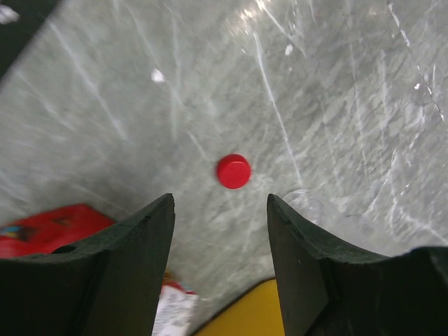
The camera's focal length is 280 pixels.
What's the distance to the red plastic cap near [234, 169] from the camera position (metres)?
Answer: 0.248 m
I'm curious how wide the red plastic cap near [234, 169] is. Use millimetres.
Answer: 30 mm
